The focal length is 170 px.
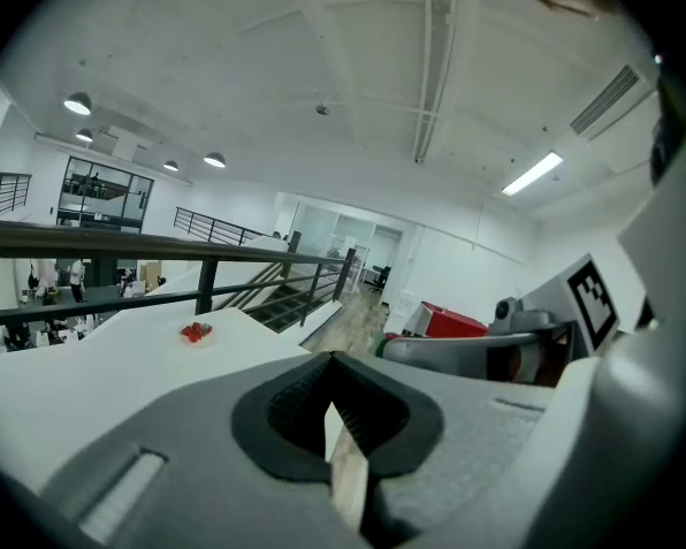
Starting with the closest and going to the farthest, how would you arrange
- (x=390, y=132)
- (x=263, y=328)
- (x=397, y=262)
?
(x=263, y=328) < (x=390, y=132) < (x=397, y=262)

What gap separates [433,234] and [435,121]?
2002mm

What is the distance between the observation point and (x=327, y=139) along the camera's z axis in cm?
346.9

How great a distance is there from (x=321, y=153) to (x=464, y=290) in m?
4.31

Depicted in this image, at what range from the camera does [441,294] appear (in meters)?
3.23

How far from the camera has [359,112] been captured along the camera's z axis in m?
2.34

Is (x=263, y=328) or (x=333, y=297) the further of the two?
(x=333, y=297)

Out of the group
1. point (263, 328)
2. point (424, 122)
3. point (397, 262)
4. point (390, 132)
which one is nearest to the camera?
point (263, 328)

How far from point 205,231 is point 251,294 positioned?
371.9 centimetres

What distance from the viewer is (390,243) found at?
586.2 centimetres

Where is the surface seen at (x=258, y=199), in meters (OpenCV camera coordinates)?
(-2.410, -2.152, 4.401)

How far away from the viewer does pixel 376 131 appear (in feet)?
9.19

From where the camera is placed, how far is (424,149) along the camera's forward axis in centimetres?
263.0

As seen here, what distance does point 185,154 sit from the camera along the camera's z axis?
3.63 metres

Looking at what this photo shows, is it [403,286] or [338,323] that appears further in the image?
[403,286]

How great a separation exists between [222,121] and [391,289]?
250.23 inches

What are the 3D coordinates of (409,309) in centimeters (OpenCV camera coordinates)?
(117.2, 61.3, 296.6)

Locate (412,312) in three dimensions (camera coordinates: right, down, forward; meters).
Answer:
(1.399, 0.764, 3.348)

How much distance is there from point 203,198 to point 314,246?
4526mm

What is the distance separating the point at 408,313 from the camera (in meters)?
2.98

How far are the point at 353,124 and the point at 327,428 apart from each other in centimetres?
392.1

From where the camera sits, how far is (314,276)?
201.7 cm
